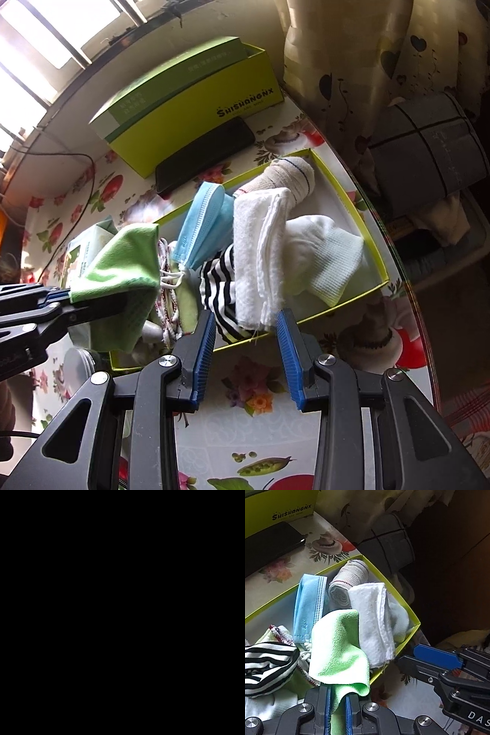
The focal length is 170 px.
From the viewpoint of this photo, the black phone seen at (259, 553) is 22.3 cm away.
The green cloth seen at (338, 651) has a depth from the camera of 10.7 cm.
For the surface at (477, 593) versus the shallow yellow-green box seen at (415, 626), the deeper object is the surface at (477, 593).
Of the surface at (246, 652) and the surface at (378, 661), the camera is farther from the surface at (378, 661).
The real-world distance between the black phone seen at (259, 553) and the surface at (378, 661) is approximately 24.4 cm.
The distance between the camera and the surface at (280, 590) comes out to 22.5 cm.
